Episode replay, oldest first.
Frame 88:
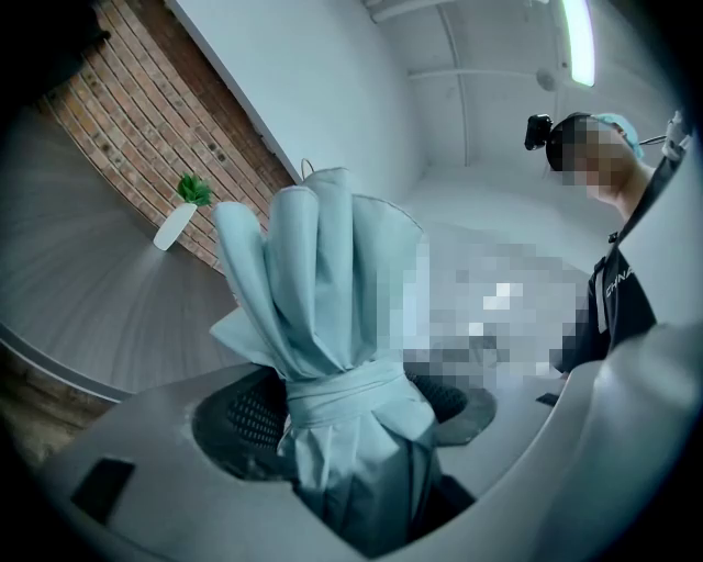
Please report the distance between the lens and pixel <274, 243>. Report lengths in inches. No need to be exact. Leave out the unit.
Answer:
2
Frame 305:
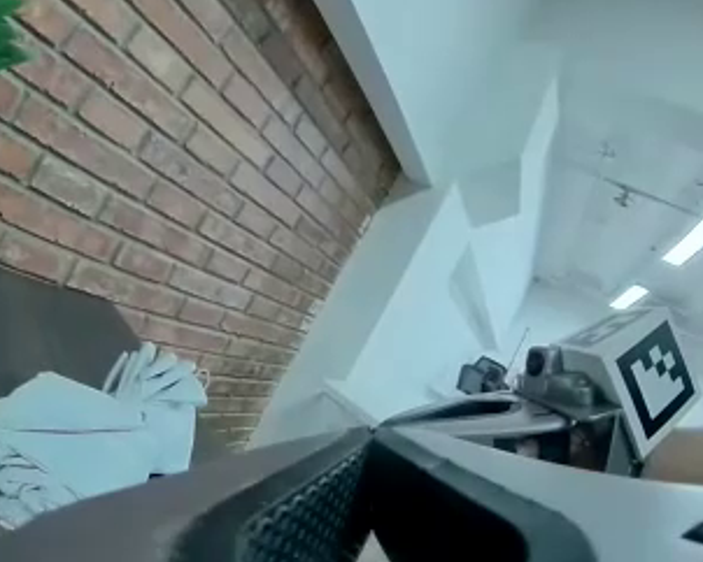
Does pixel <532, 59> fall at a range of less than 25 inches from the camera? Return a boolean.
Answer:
false
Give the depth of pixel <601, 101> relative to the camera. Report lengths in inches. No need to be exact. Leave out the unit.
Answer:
45
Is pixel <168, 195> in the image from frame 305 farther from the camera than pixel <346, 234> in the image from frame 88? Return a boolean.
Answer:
true
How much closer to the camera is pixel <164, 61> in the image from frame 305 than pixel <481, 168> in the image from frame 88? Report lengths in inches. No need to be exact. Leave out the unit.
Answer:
37
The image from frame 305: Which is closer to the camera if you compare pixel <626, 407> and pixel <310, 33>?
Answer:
pixel <626, 407>
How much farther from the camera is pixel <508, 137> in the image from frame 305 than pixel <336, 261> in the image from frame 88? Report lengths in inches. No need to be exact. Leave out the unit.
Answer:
37
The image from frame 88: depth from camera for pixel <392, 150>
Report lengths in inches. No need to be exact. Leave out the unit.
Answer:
48
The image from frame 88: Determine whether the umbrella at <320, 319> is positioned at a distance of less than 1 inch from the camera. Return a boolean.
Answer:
false
